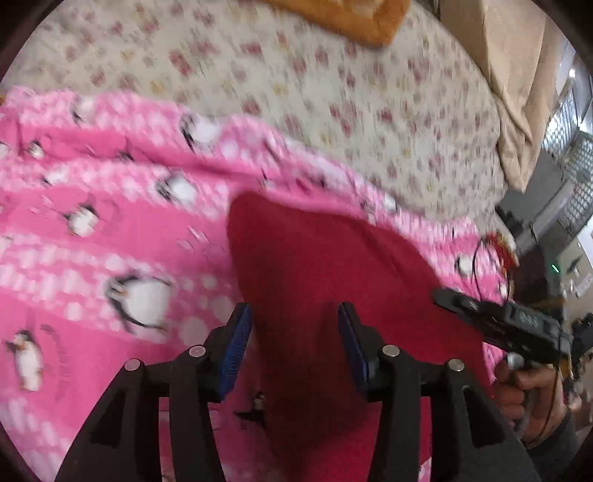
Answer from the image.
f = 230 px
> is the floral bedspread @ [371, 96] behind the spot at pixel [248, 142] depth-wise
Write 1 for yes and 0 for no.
1
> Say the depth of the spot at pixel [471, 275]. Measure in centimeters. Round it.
approximately 39 cm
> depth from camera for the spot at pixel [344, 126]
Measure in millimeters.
approximately 317 mm
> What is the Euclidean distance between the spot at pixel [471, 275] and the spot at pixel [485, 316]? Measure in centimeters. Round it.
approximately 34 cm
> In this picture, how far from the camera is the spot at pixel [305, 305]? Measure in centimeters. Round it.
approximately 13 cm
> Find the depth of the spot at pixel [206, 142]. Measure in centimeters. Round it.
approximately 23 cm
